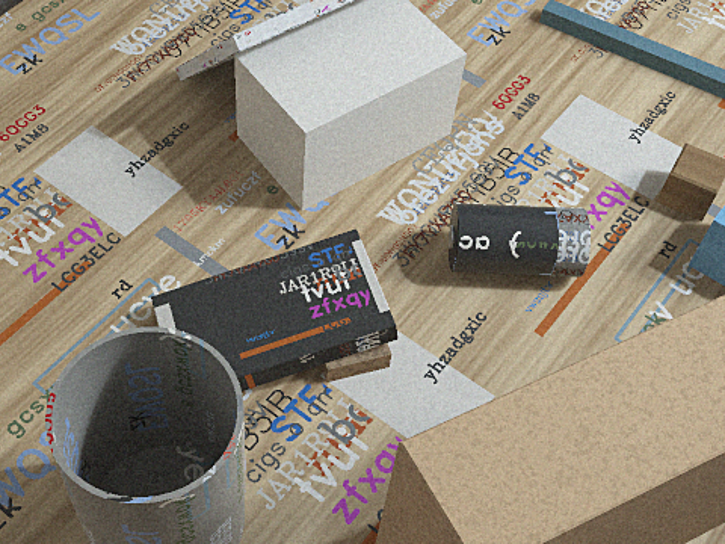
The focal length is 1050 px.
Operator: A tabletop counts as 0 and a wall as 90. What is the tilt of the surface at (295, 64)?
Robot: ~0 deg
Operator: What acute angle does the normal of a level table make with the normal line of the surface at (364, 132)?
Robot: ~90 deg
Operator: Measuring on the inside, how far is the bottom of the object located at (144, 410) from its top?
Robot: ~9.0 cm
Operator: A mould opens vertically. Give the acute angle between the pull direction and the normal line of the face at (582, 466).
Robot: ~0 deg
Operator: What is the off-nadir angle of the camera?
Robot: ~36 deg
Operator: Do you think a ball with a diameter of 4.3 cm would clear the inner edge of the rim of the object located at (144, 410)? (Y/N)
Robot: Y
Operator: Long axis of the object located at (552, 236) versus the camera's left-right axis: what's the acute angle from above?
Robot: ~0 deg
